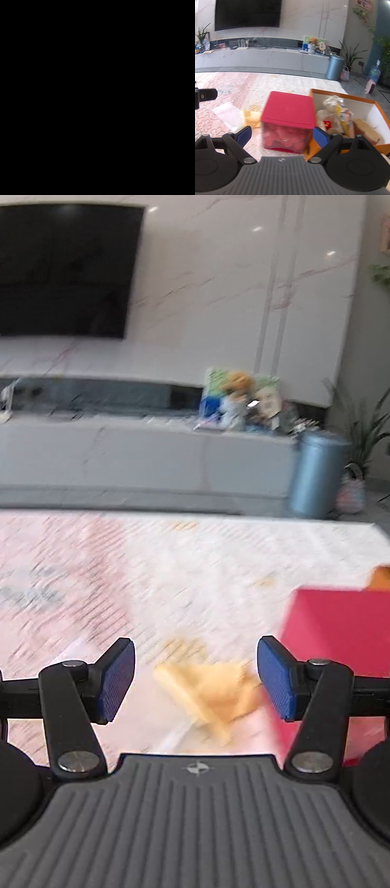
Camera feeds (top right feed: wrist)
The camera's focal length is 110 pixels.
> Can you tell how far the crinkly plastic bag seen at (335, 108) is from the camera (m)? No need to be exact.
About 0.3 m.
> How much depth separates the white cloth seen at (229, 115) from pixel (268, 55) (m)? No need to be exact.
About 1.3 m.
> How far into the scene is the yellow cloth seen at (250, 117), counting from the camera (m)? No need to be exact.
About 0.3 m.
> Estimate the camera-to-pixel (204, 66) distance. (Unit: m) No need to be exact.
About 1.6 m.
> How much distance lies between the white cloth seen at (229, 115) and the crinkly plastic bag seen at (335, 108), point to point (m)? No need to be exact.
About 0.4 m.
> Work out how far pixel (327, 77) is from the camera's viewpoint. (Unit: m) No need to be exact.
About 1.8 m.
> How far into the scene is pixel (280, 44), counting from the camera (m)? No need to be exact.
About 1.8 m.
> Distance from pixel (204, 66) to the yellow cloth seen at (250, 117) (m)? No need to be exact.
About 2.1 m.
